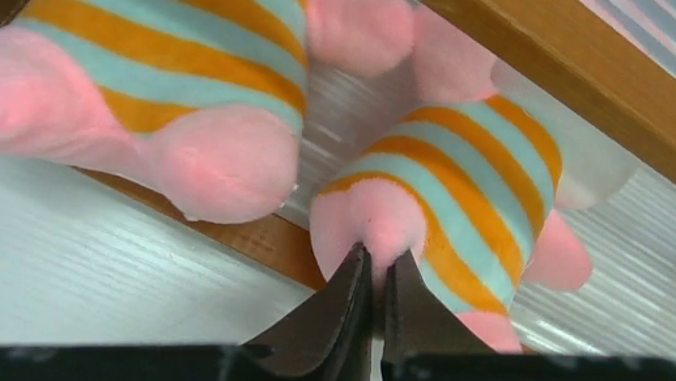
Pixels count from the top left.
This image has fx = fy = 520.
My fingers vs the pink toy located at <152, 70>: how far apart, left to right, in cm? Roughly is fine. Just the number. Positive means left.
+6

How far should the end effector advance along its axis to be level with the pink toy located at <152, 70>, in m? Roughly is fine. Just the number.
0.03

